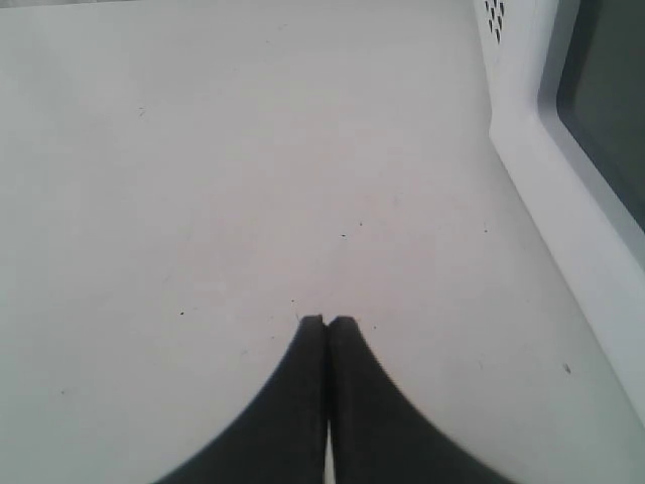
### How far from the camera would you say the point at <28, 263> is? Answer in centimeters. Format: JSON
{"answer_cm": 35.7}

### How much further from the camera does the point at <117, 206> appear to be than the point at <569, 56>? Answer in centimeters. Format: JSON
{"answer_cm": 11.6}

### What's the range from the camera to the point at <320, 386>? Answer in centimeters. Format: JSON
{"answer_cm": 8.6}

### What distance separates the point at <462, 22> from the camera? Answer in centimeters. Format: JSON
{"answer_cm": 57.8}

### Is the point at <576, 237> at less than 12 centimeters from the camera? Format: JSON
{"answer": false}

